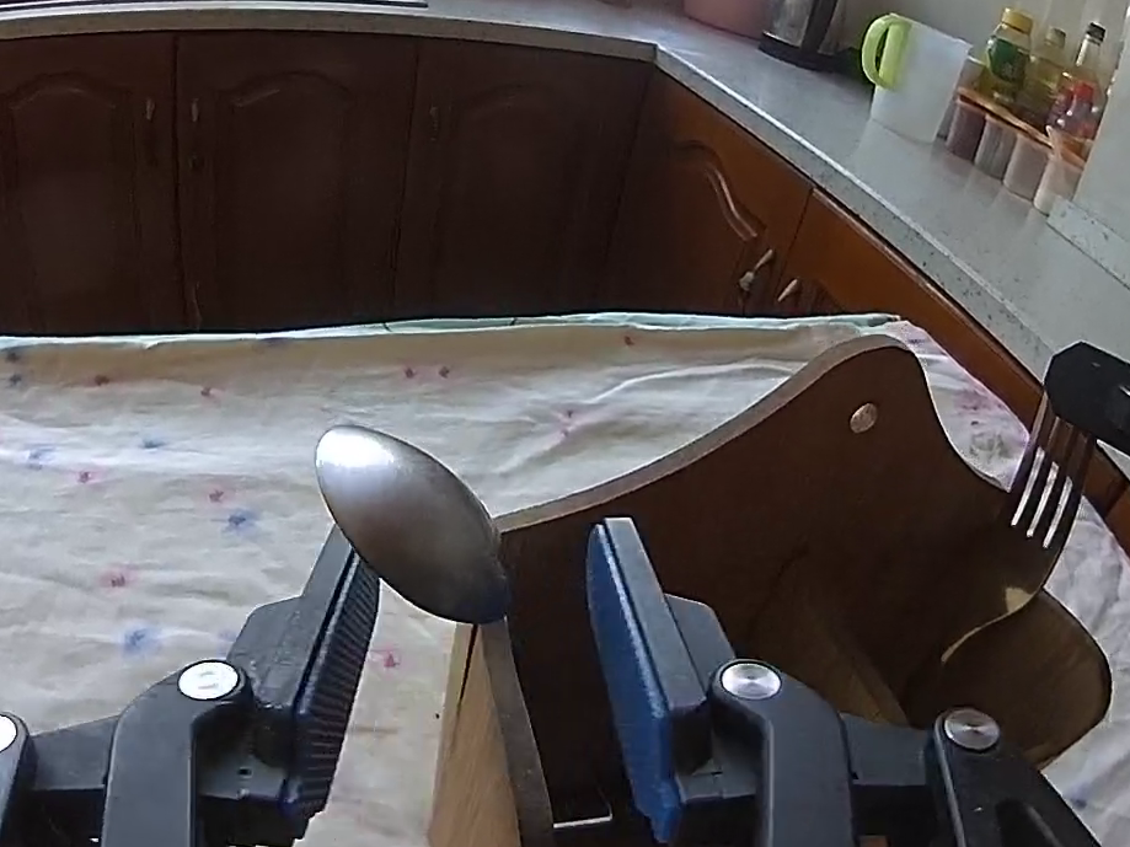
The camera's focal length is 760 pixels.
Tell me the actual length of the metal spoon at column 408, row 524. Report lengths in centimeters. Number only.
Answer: 3.5
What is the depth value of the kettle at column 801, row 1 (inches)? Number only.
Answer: 44.9
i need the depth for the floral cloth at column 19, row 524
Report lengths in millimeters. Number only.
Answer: 275
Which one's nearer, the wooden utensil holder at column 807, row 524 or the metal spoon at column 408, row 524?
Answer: metal spoon
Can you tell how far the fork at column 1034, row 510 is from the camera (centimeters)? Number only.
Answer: 14.5
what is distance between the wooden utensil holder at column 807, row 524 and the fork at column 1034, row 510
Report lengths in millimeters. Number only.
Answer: 69
